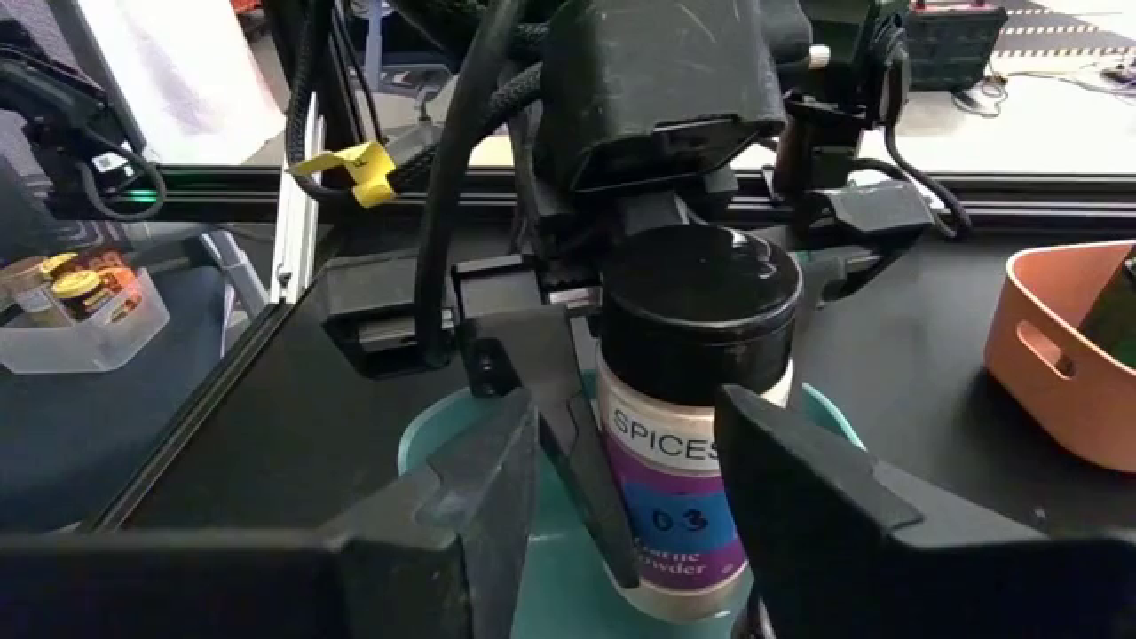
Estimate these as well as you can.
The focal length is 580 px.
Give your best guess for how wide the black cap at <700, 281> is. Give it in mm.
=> roughly 40 mm
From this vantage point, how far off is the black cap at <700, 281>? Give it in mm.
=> Estimated at 128 mm.
